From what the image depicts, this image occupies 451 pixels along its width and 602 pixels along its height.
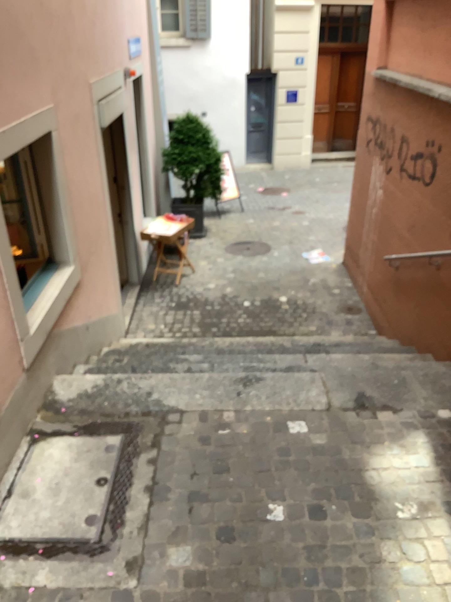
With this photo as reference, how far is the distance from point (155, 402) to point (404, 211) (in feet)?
9.13

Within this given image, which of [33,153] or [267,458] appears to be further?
[33,153]

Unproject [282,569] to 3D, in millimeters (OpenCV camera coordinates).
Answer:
(234, 1118, 2064)

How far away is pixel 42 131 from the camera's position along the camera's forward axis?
3076 mm

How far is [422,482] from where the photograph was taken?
248 centimetres

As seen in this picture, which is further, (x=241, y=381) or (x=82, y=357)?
(x=82, y=357)

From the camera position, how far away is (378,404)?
305 centimetres

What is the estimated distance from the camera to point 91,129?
4.29 metres

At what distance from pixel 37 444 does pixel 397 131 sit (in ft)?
12.6

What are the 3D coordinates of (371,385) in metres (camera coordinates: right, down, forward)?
(0.94, 0.58, 3.23)

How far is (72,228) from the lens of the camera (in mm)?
4090

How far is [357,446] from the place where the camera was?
271 centimetres

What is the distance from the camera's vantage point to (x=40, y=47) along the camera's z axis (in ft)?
10.1

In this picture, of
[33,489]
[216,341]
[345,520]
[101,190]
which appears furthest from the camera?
[216,341]

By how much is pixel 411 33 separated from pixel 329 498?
3.99 metres

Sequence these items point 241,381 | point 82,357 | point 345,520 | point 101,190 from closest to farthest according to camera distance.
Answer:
point 345,520 → point 241,381 → point 82,357 → point 101,190

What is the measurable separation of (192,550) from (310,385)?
4.51 feet

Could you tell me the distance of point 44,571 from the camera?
6.78 ft

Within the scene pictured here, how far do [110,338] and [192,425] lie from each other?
2011 millimetres

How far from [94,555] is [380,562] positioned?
47.2 inches

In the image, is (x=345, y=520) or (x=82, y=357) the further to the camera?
(x=82, y=357)

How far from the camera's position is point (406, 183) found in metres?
4.41

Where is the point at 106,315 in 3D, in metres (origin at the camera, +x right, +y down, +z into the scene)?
(-1.08, 0.19, 4.59)
